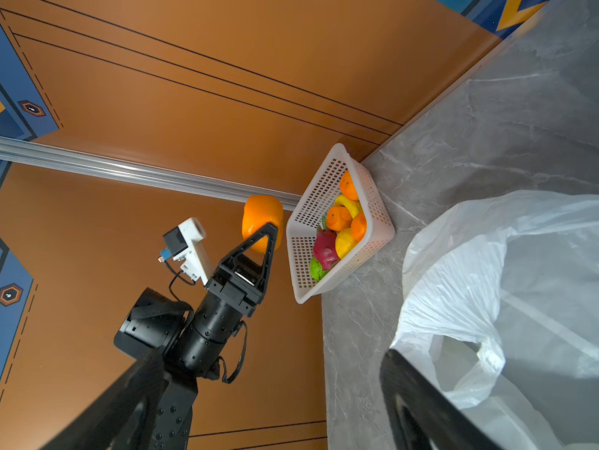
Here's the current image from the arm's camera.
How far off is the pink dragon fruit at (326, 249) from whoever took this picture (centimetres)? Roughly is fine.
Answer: Its depth is about 66 cm.
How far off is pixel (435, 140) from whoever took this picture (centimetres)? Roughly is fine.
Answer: Its depth is about 51 cm.
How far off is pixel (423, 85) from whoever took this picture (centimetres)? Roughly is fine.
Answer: Its depth is about 52 cm.
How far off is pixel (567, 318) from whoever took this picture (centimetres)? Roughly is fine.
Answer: Its depth is about 33 cm.
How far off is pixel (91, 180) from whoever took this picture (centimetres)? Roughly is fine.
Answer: Its depth is about 65 cm.
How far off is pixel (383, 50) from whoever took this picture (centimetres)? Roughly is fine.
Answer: Its depth is about 44 cm.
